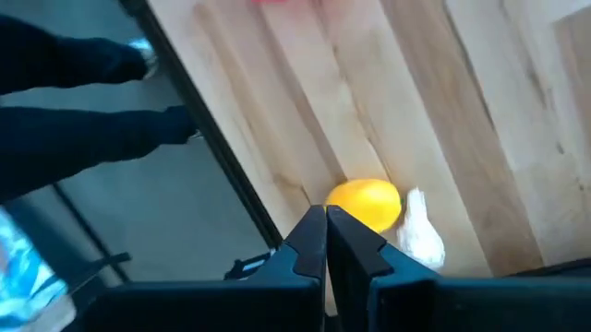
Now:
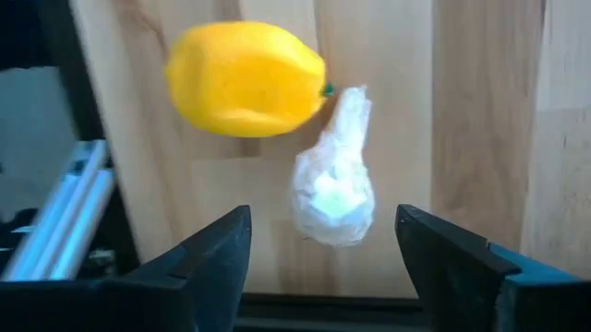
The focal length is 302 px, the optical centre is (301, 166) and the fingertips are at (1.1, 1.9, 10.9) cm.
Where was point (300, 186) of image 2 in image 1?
[405, 248]
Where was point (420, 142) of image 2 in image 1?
[455, 202]
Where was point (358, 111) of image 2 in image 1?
[418, 199]
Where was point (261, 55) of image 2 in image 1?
[372, 204]
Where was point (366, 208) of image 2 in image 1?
[439, 248]
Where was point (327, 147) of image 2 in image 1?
[410, 224]
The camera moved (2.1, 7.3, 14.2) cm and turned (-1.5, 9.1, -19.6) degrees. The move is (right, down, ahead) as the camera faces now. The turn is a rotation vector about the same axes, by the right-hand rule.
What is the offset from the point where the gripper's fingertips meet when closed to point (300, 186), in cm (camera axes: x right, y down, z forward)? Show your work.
In image 1: (405, 248)
Lens distortion: small
With the camera's turn undone = (405, 248) rotated by (1.5, -9.1, 19.6) degrees = (324, 258)
Parallax in y = 258 - 186 = 72 px
Pixels from centre = 258 - 166 = 92 px
Depth = (focal length * move down - pixels from centre * move ahead) / parallax = (302 * 7.3 - 92 * 14.2) / 72 = (2204.6 - 1306.4) / 72 = 898.2 / 72 = 12.5 cm
Right of the camera = (x - centre x) * depth / focal length = (300 - 301) * 12.5 / 302 = 0.0 cm
Down from the camera = (y - centre y) * depth / focal length = (186 - 166) * 12.5 / 302 = 0.8 cm
From the fingertips = (right, down, depth) - fingertips = (0.0, 0.8, 12.5) - (1.1, 1.9, 10.9) = (-1.1, -1.1, 1.6) cm
Is that point where the fingertips would close? no
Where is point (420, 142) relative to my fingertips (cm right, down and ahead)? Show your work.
In image 1: (455, 202)
Lens distortion: small
With the camera's turn undone = (455, 202) rotated by (1.5, -9.1, 19.6) degrees = (381, 231)
Parallax in y = 231 - 142 = 89 px
Pixels from centre = 231 - 166 = 65 px
Depth = (focal length * move down - pixels from centre * move ahead) / parallax = (302 * 7.3 - 65 * 14.2) / 89 = (2204.6 - 923) / 89 = 1281.6 / 89 = 14.4 cm
Right of the camera = (x - centre x) * depth / focal length = (420 - 301) * 14.4 / 302 = 5.7 cm
Down from the camera = (y - centre y) * depth / focal length = (142 - 166) * 14.4 / 302 = -1.1 cm
From the fingertips = (right, down, depth) - fingertips = (5.7, -1.1, 14.4) - (1.1, 1.9, 10.9) = (4.6, -3.0, 3.5) cm
Is that point where the fingertips would close? no
